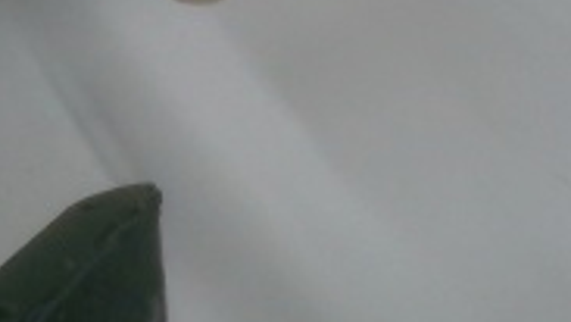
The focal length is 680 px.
Input: For my depth test, please say which of the point at (329,135) and the point at (369,32) is the farther object.
Output: point at (369,32)
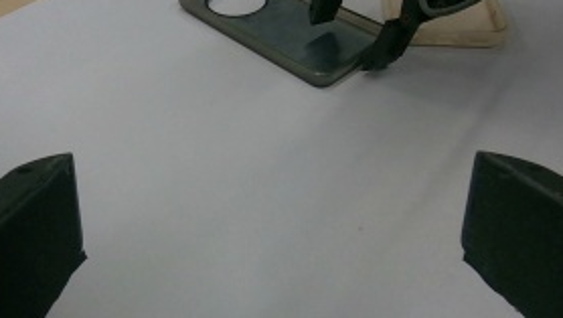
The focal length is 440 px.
Input: For my depth test, please say which of the point at (165,256) and the point at (296,148) is the farther object.
Output: point at (296,148)
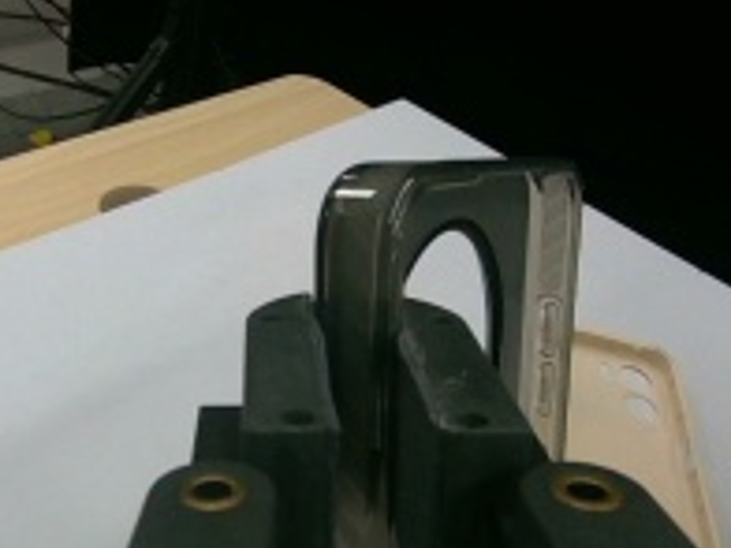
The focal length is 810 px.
Input: For my depth test, please say which of the point at (524,292) and the point at (613,389) is the farther object.
Output: point at (613,389)
